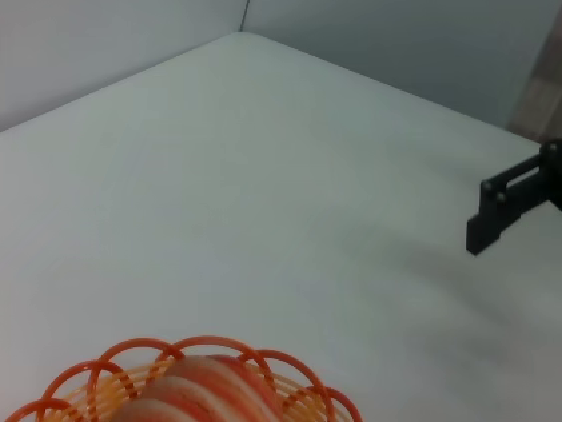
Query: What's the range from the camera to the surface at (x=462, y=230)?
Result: Approximately 23.2 inches.
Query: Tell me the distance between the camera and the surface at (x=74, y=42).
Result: Approximately 23.1 inches.
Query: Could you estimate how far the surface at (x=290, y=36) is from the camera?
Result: Approximately 33.4 inches.
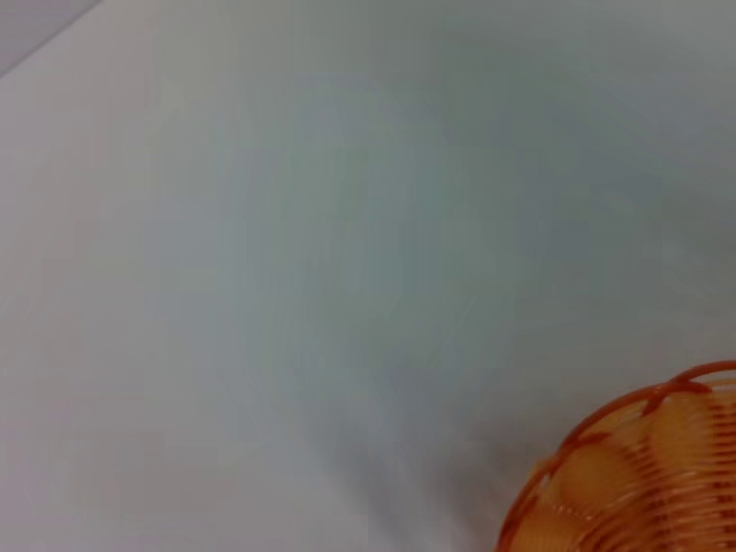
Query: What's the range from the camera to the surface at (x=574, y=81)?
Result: Approximately 10.9 inches.
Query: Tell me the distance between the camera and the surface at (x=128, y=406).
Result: Approximately 9.4 inches.
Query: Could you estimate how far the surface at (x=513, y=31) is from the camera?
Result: Approximately 11.2 inches.
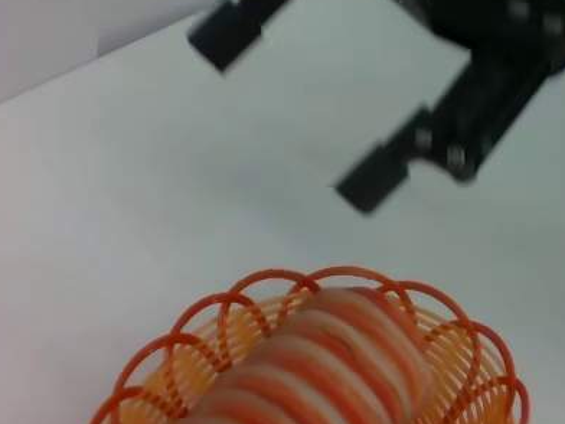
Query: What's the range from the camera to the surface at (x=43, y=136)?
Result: Approximately 18.7 inches.
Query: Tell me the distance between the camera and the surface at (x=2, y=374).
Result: Approximately 13.7 inches.
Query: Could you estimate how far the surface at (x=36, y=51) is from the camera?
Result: Approximately 19.7 inches.
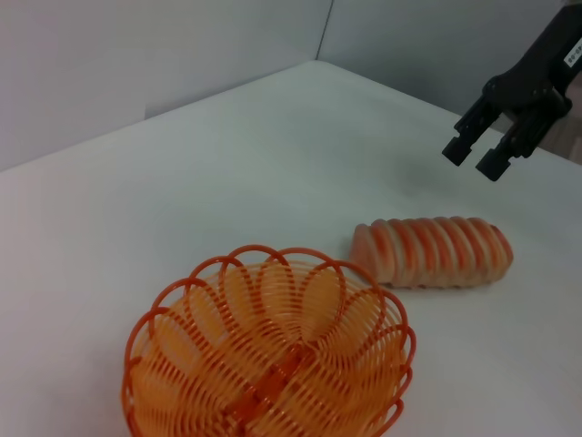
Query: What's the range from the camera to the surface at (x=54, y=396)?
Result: Approximately 10.9 inches.
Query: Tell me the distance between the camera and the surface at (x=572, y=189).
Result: Approximately 25.3 inches.
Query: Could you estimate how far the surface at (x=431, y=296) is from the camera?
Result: Approximately 16.3 inches.
